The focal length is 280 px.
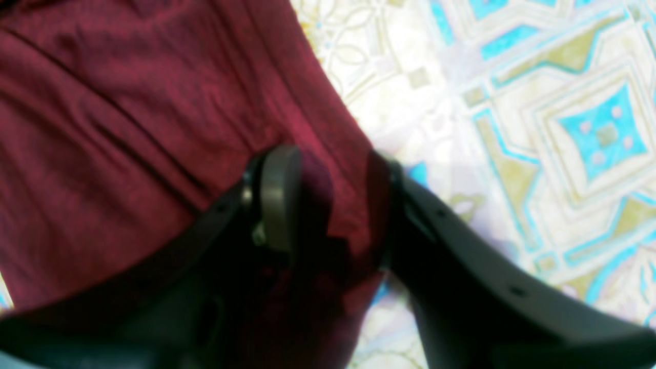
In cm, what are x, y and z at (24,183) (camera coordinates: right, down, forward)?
(-13.1, -0.1, 11.9)

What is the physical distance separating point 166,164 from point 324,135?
6.5 cm

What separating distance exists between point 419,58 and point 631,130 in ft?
0.269

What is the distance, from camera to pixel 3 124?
0.385ft

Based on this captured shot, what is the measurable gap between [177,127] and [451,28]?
0.114 meters

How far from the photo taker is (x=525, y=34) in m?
0.104

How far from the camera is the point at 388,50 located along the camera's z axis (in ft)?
0.364

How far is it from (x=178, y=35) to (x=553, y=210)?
165 mm

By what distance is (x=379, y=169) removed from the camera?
0.319 ft

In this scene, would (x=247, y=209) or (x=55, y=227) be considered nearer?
(x=247, y=209)

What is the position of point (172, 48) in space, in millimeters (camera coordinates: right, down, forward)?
(-62, -54, 111)

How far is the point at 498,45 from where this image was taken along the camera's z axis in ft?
0.346

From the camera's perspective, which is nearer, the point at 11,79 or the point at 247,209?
the point at 247,209

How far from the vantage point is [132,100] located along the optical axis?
114 mm

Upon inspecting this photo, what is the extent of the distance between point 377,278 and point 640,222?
102 mm

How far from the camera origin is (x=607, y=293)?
107 millimetres

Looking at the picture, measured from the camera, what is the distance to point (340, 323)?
107mm

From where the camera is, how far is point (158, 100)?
0.369 feet

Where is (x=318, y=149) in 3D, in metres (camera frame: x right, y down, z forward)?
(-0.004, -0.014, 0.108)

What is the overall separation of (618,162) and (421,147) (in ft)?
0.236
